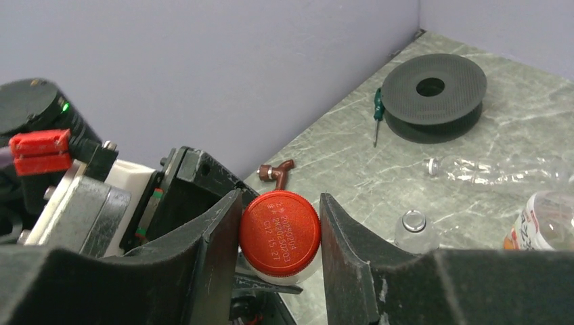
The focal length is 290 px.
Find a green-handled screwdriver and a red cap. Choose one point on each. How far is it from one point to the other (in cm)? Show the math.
Green-handled screwdriver: at (379, 108), depth: about 68.1 cm
Red cap: at (279, 228), depth: about 13.3 cm
Offset in the image plane: about 25.8 cm
Depth offset = 68.1 - 13.3 = 54.8 cm
Total distance = sqrt(offset in the image plane^2 + depth offset^2) = sqrt(25.8^2 + 54.8^2) = 60.6 cm
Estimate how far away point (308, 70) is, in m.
0.689
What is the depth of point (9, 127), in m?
0.162
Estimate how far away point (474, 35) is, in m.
0.689
